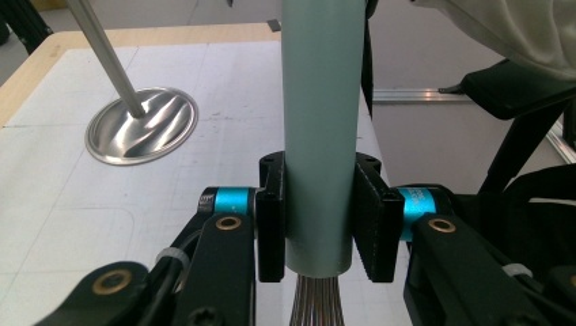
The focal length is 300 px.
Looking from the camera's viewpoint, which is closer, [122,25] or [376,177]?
[376,177]

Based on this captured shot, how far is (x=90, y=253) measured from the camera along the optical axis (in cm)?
29.0

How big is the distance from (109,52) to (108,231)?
0.191 m

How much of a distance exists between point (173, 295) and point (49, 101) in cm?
51.7

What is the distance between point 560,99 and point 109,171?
58.9 cm

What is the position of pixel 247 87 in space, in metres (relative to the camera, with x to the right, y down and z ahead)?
(-0.060, -0.113, 0.443)

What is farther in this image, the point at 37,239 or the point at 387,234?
the point at 37,239

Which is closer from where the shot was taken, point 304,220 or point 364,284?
point 304,220

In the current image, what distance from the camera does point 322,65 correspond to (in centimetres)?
8.0

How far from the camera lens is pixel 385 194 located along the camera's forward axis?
7.7cm

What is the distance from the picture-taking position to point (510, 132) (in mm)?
511

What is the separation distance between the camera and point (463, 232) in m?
0.067

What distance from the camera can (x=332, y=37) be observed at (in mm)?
78

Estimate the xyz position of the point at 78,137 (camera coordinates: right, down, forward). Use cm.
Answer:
(-27.9, -3.3, 38.8)

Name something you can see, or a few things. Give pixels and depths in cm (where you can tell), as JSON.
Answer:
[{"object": "handle", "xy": [319, 136], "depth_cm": 8.6}, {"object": "wires", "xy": [315, 302]}]

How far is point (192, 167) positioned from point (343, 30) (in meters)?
0.306

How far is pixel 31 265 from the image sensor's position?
28.4 centimetres

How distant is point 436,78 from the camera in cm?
142.2
